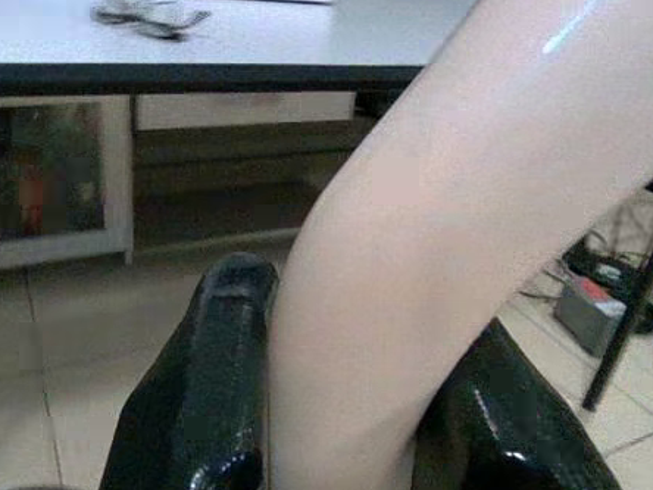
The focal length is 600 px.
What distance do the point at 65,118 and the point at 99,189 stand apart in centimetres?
16.7

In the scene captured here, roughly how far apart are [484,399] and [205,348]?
30mm

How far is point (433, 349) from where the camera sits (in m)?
0.064

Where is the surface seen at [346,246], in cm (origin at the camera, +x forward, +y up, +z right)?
(6.2, 0.0, 0.2)

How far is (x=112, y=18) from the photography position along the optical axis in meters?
0.558

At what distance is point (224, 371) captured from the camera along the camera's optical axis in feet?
0.199

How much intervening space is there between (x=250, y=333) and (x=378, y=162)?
0.079 ft

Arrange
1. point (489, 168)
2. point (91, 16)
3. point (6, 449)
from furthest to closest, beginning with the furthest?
point (6, 449), point (91, 16), point (489, 168)

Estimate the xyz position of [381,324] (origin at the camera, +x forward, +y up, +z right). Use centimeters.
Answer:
(6.3, -0.8, 0.6)

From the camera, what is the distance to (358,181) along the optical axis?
0.063 meters

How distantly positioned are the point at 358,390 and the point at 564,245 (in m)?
0.027

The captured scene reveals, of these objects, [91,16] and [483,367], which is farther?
[91,16]

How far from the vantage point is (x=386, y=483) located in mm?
73

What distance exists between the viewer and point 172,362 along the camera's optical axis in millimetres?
63

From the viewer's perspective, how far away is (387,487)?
0.241 feet

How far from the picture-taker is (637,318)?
40.08 inches

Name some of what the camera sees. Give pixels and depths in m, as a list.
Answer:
- cream dustpan handle (453, 197): 0.059 m
